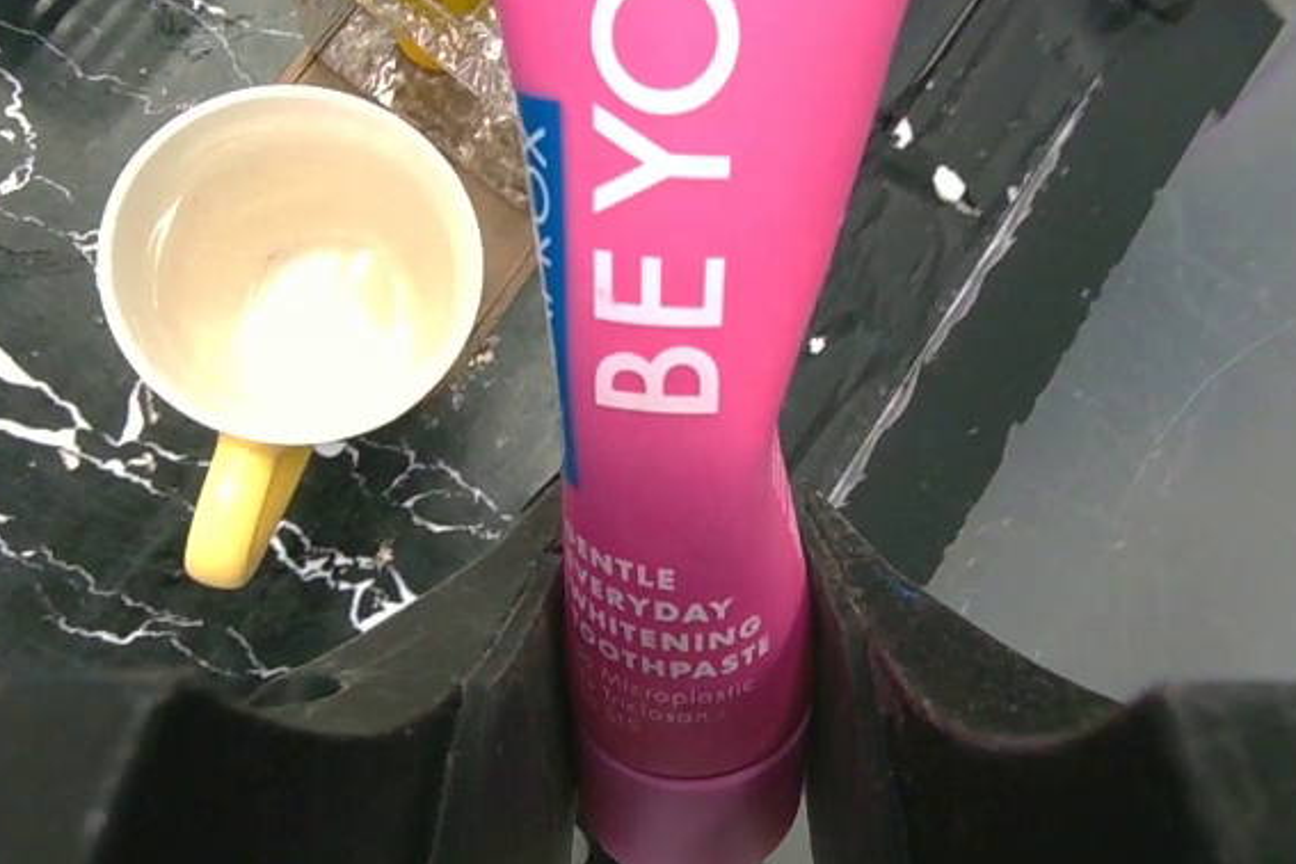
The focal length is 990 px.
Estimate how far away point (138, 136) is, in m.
0.33
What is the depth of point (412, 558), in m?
0.35
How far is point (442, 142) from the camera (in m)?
0.33
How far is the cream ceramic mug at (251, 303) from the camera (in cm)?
21.0
